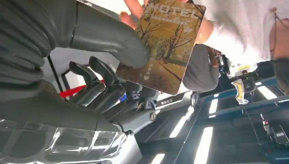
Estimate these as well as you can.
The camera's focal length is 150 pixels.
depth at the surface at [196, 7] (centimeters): 13
